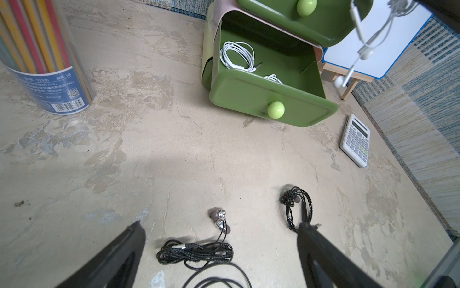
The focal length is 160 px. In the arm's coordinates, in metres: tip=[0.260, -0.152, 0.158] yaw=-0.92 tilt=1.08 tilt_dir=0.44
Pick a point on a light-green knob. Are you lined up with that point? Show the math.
Light-green knob: at (275, 107)
Spot straight below the gripper: (184, 241)
Gap right in the image ≈ 0.090 m
Gap up in the image ≈ 0.149 m
Image right, in the arm's axes = (cos(yaw), sin(yaw)) = (cos(-0.92), sin(-0.92)) = (0.606, -0.796)
Image up, in the arm's axes = (-sin(yaw), cos(yaw)) = (0.796, 0.606)
Move = gap right · image right + gap up · image up = 0.090 · (0.606, -0.796) + 0.149 · (0.796, 0.606) = (0.173, 0.019) m
Target = tip + move = (0.260, -0.152) + (0.173, 0.019) = (0.433, -0.133) m
Distance to move = √(0.173² + 0.019²) = 0.174 m
Lined up (within 0.02 m)? 0.174 ≥ 0.02, so no
